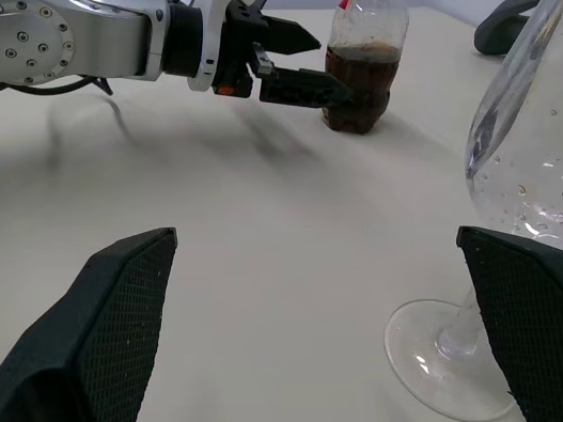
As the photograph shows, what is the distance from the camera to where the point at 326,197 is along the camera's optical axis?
1.047ft

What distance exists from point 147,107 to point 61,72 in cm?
12.7

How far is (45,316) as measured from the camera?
0.208 feet

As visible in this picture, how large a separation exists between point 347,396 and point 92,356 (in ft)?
0.55

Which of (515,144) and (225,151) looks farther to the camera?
(225,151)

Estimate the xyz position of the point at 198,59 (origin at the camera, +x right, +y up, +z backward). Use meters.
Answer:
(-0.060, 0.110, -0.300)

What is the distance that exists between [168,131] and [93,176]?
82 millimetres

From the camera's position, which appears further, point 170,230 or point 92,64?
point 92,64

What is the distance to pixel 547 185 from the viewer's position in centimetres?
13.0

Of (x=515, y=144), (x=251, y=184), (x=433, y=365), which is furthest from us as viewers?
(x=251, y=184)

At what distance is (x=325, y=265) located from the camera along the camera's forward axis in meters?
0.26

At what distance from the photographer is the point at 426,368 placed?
217mm

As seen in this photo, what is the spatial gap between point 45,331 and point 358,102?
0.34 meters

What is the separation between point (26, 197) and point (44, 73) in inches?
3.33

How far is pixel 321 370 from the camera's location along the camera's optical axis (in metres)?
0.21

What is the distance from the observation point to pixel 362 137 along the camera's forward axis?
1.291 ft

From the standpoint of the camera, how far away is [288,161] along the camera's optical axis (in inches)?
13.76

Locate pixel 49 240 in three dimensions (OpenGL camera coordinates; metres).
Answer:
(-0.143, -0.019, -0.258)

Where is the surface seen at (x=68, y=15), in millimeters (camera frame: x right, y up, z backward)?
(-130, 120, -251)

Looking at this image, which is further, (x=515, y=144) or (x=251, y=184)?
(x=251, y=184)

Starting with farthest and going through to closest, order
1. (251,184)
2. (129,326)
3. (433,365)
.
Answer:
(251,184), (433,365), (129,326)

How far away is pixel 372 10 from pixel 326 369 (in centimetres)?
27.0

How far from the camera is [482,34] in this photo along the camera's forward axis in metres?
0.58
